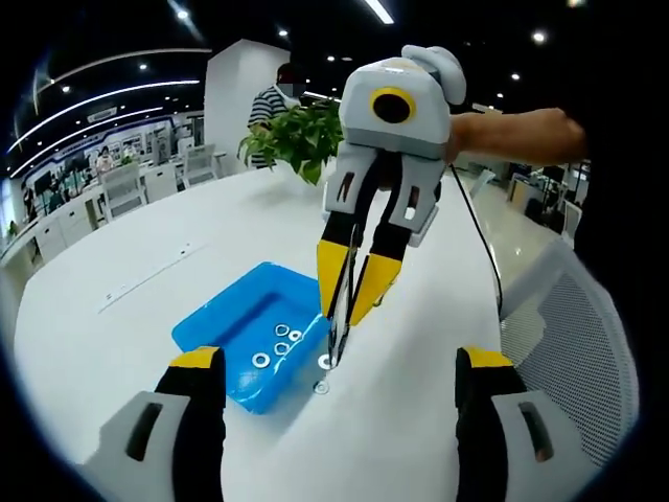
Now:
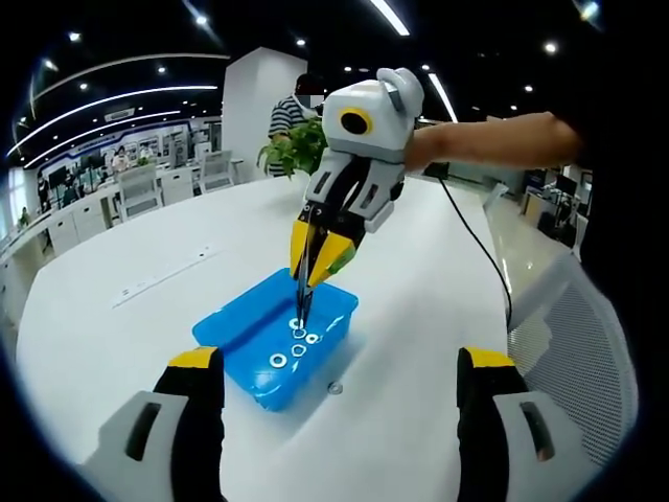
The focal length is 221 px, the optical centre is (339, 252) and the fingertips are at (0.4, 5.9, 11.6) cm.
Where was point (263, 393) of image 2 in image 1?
[246, 396]
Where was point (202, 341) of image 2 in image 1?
[182, 342]
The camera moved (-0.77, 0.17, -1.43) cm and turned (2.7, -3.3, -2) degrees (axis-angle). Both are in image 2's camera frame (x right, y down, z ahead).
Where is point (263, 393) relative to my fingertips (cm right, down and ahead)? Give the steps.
Same point in image 1: (246, 396)
Lens distortion: too large to triangulate
Estimated depth ≈ 14.5 cm
Right of the camera ≈ -6.1 cm
Down from the camera ≈ 11.5 cm
Offset = (right, down, depth) - fingertips = (-6.1, 11.5, 14.5) - (0.4, 5.9, 11.6) = (-6.5, 5.6, 2.9) cm
Between the fingers? no
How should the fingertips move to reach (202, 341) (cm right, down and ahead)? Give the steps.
Same point in image 1: (182, 342)
Lens distortion: too large to triangulate
Estimated depth ≈ 19.1 cm
Right of the camera ≈ -14.8 cm
Down from the camera ≈ 9.6 cm
Offset = (right, down, depth) - fingertips = (-14.8, 9.6, 19.1) - (0.4, 5.9, 11.6) = (-15.2, 3.7, 7.5) cm
Between the fingers? no
